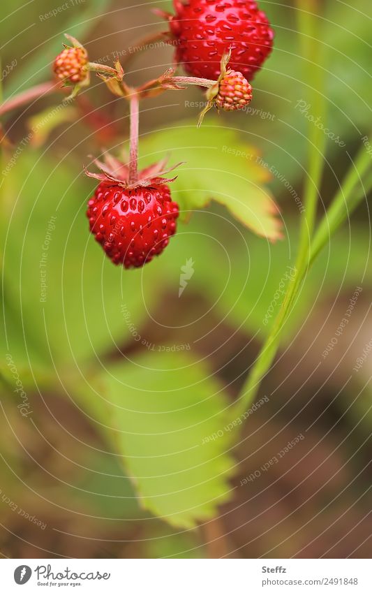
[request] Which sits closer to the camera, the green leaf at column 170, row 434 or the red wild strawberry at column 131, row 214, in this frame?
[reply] Pretty sure it's the red wild strawberry.
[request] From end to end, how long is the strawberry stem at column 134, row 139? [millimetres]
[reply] Roughly 11 millimetres at its longest.
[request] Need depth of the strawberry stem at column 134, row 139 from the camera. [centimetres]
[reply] Around 11.1 centimetres.
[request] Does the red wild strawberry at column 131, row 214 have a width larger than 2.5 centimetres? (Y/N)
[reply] N
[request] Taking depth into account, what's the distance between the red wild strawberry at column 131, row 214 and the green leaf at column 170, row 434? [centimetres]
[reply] It's about 5.4 centimetres.
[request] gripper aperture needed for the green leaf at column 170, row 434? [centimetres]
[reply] Looks like 1.9 centimetres.
